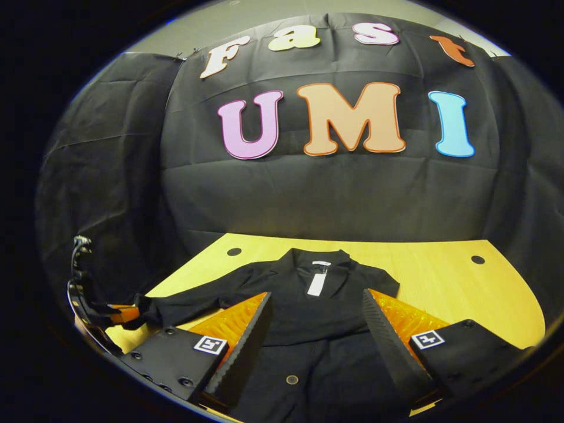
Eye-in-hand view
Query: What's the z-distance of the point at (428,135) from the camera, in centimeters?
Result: About 49.5 cm
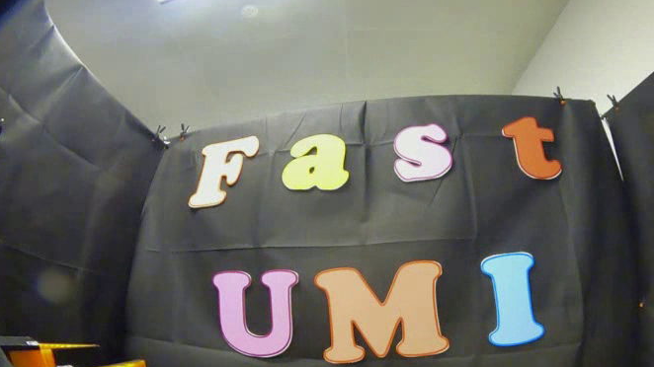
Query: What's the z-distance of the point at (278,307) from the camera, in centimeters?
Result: About 88.6 cm
